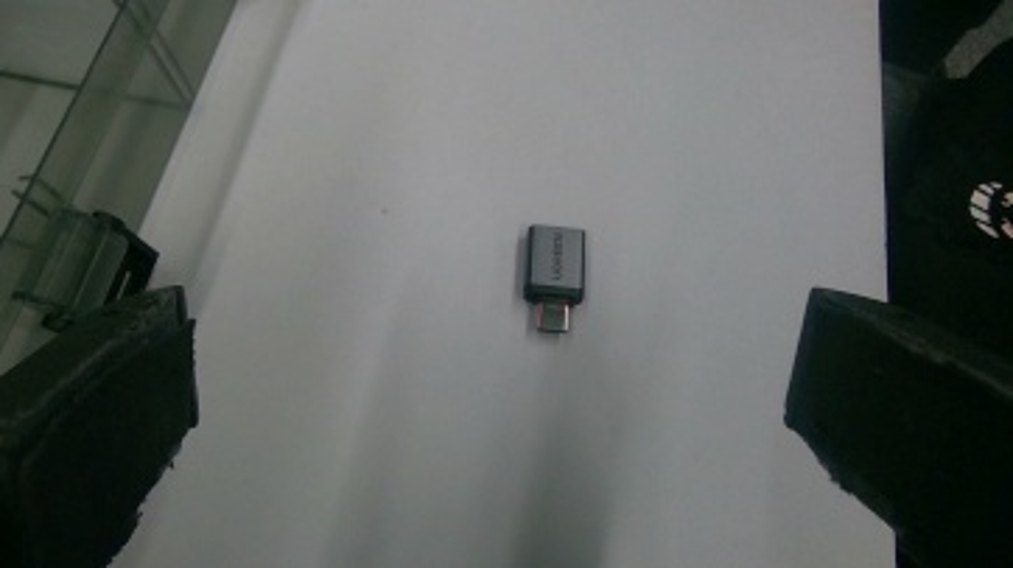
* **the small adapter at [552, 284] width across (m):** 0.014
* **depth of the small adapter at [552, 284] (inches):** 5.8
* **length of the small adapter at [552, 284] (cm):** 2.6
